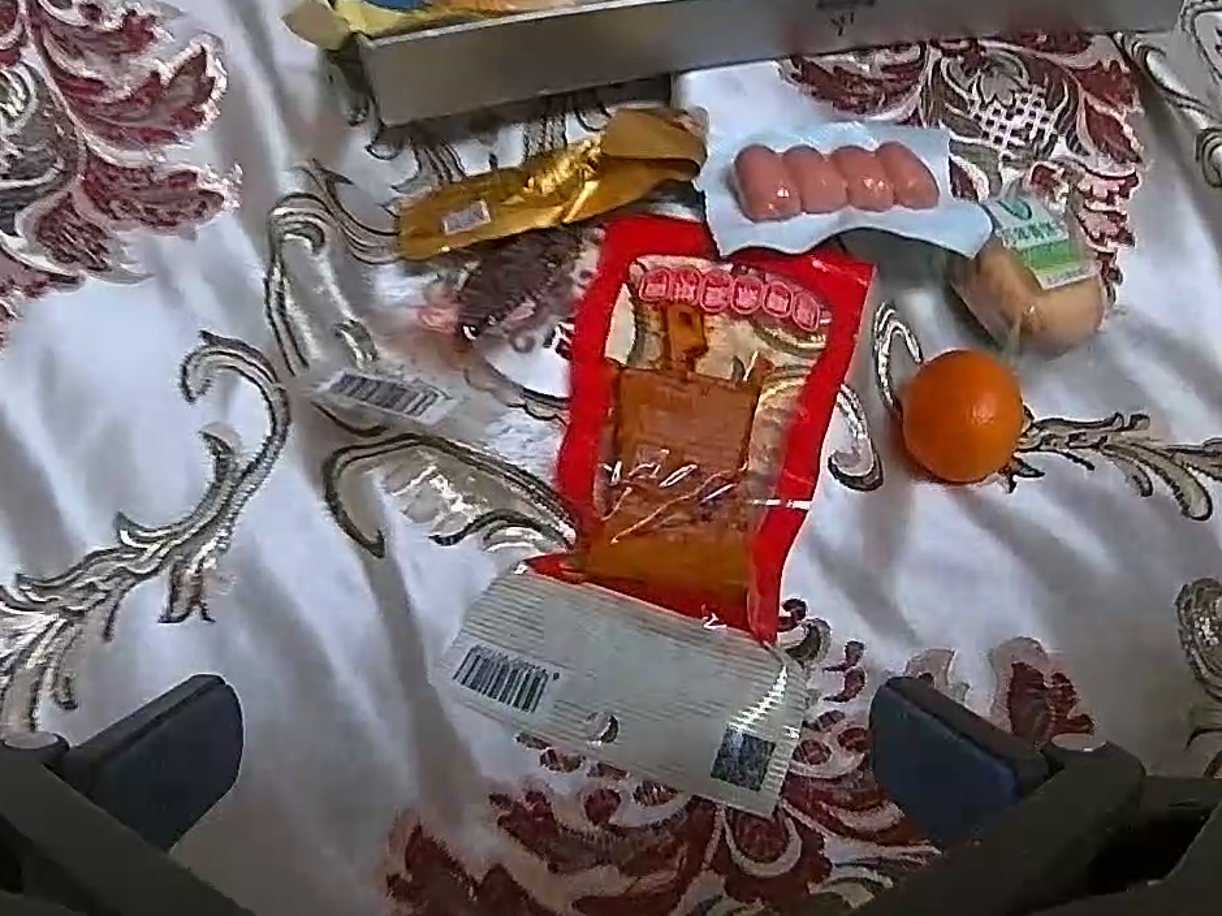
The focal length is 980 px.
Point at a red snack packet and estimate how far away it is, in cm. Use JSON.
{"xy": [707, 368], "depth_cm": 26.0}
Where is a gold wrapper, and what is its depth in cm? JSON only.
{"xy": [642, 151], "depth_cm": 27.5}
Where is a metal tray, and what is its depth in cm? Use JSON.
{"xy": [482, 63], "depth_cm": 30.8}
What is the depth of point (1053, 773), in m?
0.09
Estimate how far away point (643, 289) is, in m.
0.27
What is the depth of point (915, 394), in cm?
26.1
